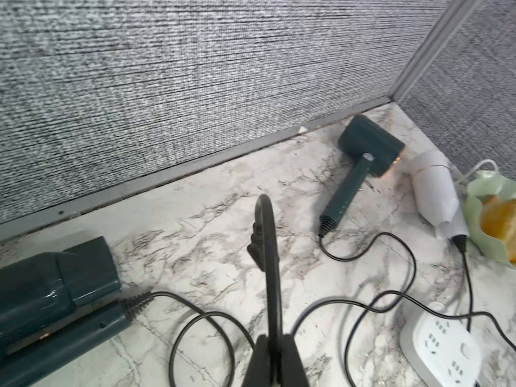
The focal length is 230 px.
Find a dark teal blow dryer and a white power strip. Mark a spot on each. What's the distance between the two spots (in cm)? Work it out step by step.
Dark teal blow dryer: at (374, 149), depth ≈ 43.0 cm
White power strip: at (440, 347), depth ≈ 32.0 cm
Offset across the image ≈ 28.5 cm
Depth offset = 43.0 − 32.0 = 11.0 cm
Straight-line distance = √(offset across the image² + depth offset²) = √(28.5² + 11.0²) = 30.5 cm
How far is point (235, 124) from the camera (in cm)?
40.9
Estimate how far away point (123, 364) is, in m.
0.243
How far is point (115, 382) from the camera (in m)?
0.235
